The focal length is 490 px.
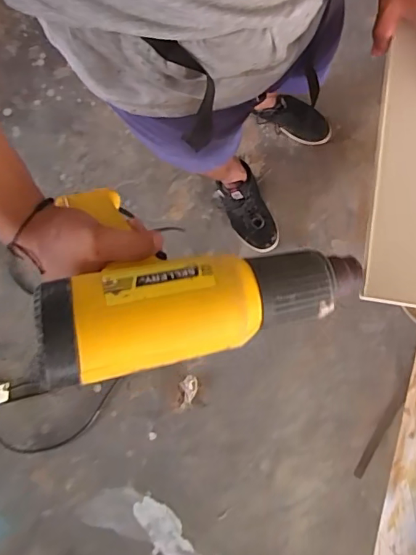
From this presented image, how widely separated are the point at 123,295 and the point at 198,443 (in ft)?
3.266

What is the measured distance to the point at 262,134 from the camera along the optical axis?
1274 mm

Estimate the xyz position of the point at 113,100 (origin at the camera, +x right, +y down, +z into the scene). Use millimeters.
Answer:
(-97, -190, 504)

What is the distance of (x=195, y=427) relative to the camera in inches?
49.66

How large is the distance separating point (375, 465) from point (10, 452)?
2.785 feet

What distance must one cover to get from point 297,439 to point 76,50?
106.1 centimetres

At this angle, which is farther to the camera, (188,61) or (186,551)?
(186,551)

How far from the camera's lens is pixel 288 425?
1.248 metres

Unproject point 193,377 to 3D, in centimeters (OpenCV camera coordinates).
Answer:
(-2.3, 22.7, 125.2)

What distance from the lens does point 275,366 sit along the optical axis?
4.145ft

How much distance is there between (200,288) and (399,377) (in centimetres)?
99.8

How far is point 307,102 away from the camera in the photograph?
3.974 ft

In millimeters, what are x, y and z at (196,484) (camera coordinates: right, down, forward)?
(-12, 464, 1249)

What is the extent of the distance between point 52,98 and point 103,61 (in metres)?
1.021

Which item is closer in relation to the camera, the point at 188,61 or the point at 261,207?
the point at 188,61

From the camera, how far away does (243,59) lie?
1.332ft

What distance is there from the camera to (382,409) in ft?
3.929

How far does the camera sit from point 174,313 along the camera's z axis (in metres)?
0.338

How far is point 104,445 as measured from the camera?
4.196 feet

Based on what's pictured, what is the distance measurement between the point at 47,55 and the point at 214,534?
1297 mm
